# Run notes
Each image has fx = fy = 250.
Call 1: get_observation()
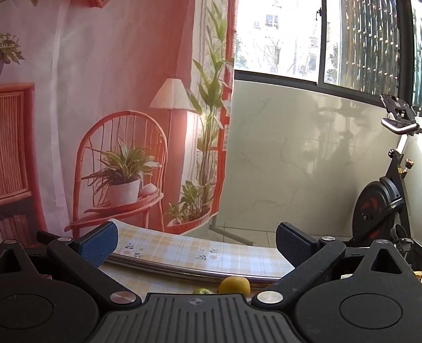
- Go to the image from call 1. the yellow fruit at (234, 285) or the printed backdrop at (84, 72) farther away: printed backdrop
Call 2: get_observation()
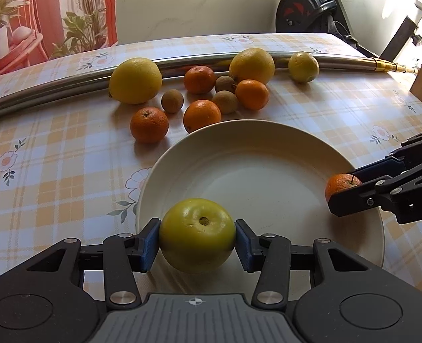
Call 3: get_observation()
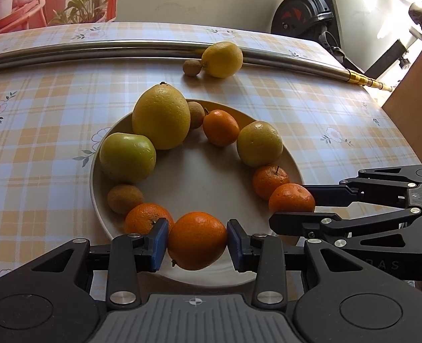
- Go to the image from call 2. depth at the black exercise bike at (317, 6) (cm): 94.9
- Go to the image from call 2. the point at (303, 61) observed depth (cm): 32.0
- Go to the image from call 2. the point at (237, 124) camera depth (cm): 23.5
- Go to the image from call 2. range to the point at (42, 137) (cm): 24.1
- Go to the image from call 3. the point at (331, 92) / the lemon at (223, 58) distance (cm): 24.6
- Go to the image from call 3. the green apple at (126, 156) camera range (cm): 18.7
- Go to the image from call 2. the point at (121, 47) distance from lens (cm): 40.4
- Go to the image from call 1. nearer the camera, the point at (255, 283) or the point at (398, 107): point at (255, 283)
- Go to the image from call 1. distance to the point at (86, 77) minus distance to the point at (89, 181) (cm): -10.4
